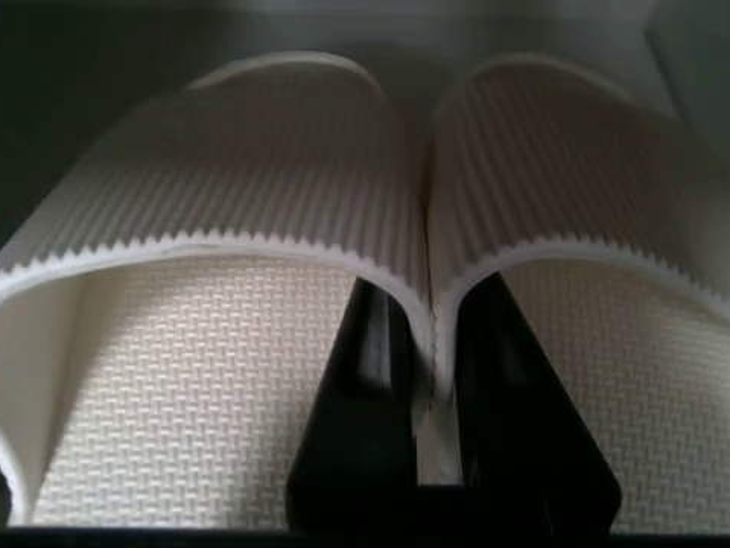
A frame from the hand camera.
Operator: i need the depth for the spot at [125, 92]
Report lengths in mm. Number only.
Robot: 236
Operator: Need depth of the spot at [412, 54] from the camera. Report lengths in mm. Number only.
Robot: 256
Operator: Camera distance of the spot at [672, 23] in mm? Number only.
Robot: 241
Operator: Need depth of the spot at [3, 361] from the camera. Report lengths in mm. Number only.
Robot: 122
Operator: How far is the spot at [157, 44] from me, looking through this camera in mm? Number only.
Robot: 255
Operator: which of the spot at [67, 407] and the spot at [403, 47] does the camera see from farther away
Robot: spot at [403, 47]
